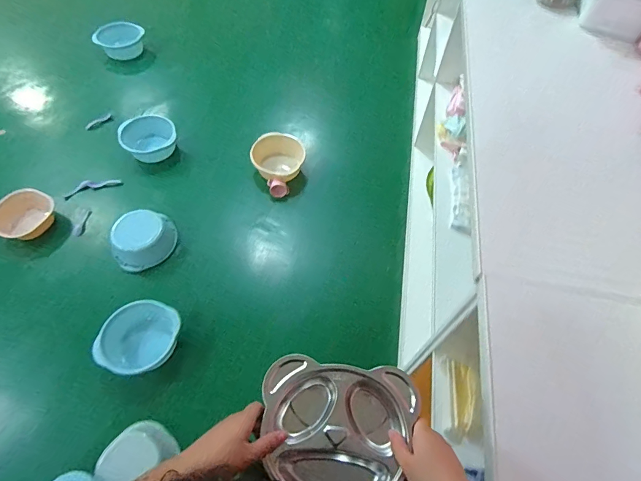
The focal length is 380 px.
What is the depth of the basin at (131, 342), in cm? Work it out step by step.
Opposite edges: (92, 344), (177, 344)
Real size ≈ 33.3 cm
Apparent size = 177 − 92 = 85 px
Depth = focal length × real size ÷ apparent size = 380 × 33.3 ÷ 85 = 148.9 cm
